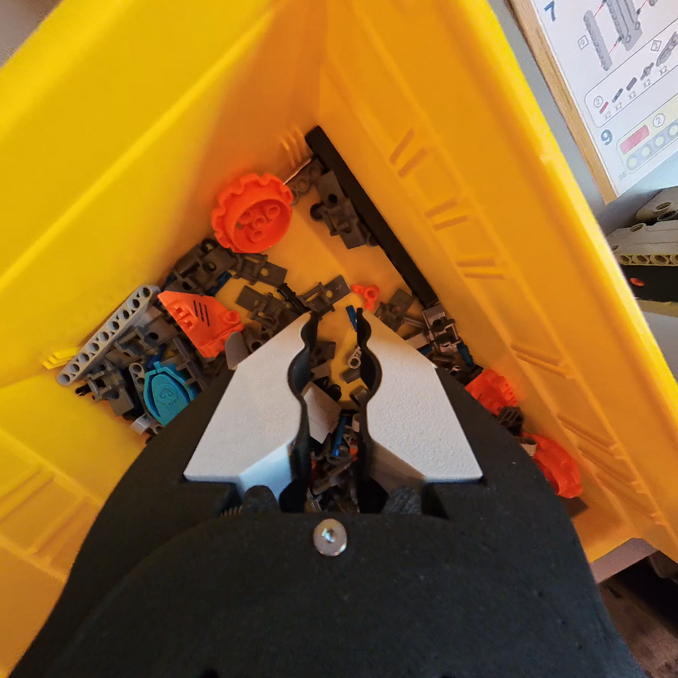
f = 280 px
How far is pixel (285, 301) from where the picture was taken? It's 15.8 centimeters away.
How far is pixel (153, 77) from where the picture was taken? It's 6.3 centimeters away.
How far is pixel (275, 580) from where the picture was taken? It's 4.5 centimeters away.
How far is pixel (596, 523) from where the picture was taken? It's 16.9 centimeters away.
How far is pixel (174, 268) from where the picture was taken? It's 14.6 centimeters away.
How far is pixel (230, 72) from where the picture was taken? It's 7.5 centimeters away.
